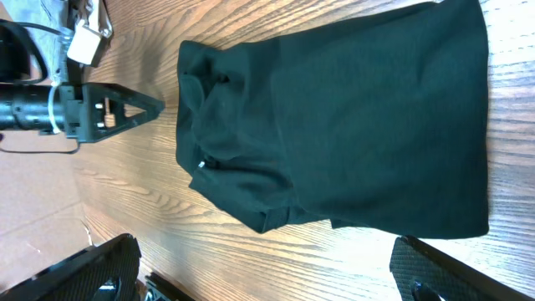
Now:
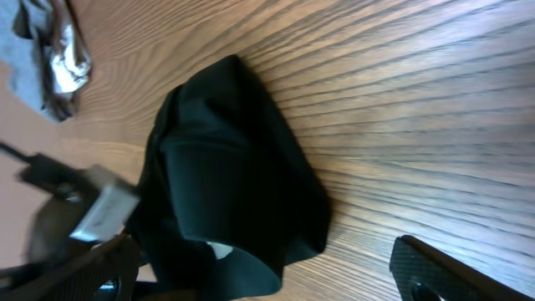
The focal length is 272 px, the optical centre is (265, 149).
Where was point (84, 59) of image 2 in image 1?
[107, 26]
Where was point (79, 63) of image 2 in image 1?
[102, 29]
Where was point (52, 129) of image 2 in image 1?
hidden
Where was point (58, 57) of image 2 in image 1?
[83, 21]
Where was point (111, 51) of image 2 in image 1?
[138, 18]
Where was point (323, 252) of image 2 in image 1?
hidden
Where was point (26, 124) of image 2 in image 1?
hidden
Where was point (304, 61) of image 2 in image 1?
[326, 17]
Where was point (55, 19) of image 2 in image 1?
out of view
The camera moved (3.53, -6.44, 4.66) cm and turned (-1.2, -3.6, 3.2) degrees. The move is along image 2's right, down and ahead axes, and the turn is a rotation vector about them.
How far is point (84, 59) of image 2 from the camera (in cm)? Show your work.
Same point in image 1: (107, 26)
Lens distortion: small
With the camera's turn undone = (107, 26) rotated by (1.2, 3.6, -3.2) degrees = (121, 32)
Disparity in x = 121 - 84 = 37 px
Pixels from centre = 121 - 265 = -144 px
Depth = (focal length · move right - pixels from centre · move ahead) / disparity = (272 · 3.53 - (-144) · 4.66) / 37 = (960.16 - (-671.04)) / 37 = 1631.2 / 37 = 44.1 cm
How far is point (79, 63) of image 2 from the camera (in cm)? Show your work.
Same point in image 1: (102, 29)
Lens distortion: small
With the camera's turn undone = (102, 29) rotated by (1.2, 3.6, -3.2) degrees = (117, 35)
Disparity in x = 117 - 79 = 38 px
Pixels from centre = 117 - 265 = -148 px
Depth = (focal length · move right - pixels from centre · move ahead) / disparity = (272 · 3.53 - (-148) · 4.66) / 38 = (960.16 - (-689.68)) / 38 = 1649.84 / 38 = 43.4 cm
